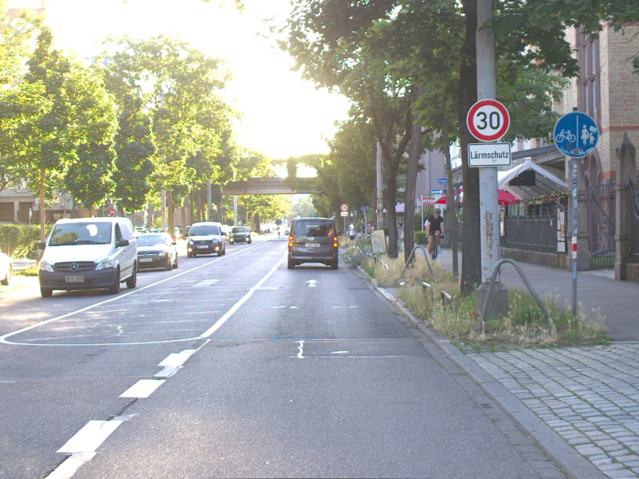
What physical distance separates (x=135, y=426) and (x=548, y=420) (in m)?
3.12

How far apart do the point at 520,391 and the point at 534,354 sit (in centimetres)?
302

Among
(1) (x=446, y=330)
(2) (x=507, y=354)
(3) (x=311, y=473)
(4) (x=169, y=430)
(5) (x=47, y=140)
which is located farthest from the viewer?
(5) (x=47, y=140)

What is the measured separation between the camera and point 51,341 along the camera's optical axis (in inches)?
712

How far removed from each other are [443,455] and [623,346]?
7.20 m

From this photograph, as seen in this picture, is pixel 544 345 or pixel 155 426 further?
pixel 544 345

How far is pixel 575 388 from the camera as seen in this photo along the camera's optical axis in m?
11.9

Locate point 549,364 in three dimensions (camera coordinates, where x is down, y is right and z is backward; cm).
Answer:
(126, 233, -1385)

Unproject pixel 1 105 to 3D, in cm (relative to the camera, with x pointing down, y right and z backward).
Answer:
(-331, -792, -3398)

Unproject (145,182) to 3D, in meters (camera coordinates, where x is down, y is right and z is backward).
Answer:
(-2.89, -8.93, -70.02)

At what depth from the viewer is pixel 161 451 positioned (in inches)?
363

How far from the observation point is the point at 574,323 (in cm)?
1805

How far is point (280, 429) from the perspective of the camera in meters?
10.1

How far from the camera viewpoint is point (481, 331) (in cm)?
1771

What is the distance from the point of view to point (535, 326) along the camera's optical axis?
17.0 meters

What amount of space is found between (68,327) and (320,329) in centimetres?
392

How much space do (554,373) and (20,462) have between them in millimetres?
6183

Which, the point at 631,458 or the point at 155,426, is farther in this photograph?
the point at 155,426

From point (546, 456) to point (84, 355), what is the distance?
8.26 meters

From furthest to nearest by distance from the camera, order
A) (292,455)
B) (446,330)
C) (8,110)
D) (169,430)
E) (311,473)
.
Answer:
1. (8,110)
2. (446,330)
3. (169,430)
4. (292,455)
5. (311,473)

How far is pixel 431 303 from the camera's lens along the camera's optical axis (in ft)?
73.5

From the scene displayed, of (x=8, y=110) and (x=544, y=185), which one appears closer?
(x=8, y=110)

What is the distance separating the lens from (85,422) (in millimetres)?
10486
